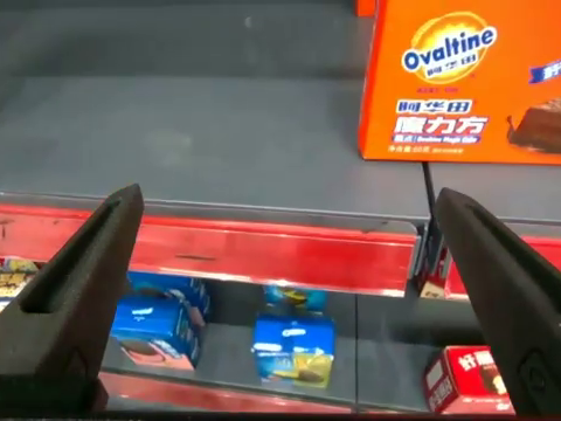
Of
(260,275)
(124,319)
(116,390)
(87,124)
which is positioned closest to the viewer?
(260,275)

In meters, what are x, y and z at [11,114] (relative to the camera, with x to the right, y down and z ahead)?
(-0.226, -0.081, 0.308)

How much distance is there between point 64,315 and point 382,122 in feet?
0.627

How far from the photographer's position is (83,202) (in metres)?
0.238

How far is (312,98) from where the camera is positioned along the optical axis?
29.1 centimetres

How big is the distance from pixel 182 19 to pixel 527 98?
0.334 m

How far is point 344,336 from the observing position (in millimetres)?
597

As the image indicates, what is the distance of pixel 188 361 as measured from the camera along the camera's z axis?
0.550 meters

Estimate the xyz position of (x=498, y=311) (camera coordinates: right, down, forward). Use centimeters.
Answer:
(5.2, 2.4, 9.3)

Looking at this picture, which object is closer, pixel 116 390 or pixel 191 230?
pixel 191 230

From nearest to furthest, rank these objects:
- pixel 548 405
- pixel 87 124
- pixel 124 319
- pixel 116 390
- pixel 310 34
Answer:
pixel 548 405
pixel 87 124
pixel 310 34
pixel 124 319
pixel 116 390

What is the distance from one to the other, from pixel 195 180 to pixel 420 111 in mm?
140

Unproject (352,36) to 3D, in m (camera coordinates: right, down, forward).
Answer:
(0.065, -0.157, 0.348)

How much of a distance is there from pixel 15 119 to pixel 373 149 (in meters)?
0.285

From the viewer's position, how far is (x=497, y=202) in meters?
0.217

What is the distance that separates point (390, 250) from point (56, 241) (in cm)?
21.1

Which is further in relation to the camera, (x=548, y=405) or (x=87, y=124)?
(x=87, y=124)

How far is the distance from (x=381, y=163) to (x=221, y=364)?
451 mm

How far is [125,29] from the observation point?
1.279 ft

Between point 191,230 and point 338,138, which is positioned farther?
point 338,138

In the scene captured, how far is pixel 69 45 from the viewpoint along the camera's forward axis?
379 millimetres

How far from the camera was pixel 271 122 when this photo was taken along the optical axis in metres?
0.277

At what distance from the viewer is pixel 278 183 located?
0.783 ft
